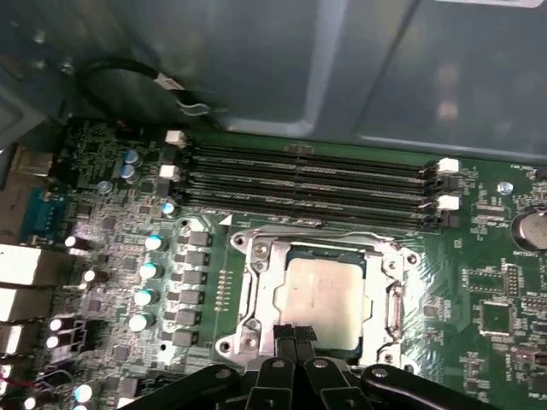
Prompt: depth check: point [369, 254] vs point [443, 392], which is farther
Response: Point [369, 254].

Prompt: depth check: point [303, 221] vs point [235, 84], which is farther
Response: Point [303, 221].

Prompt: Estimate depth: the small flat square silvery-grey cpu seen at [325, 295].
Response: 6.8 inches.

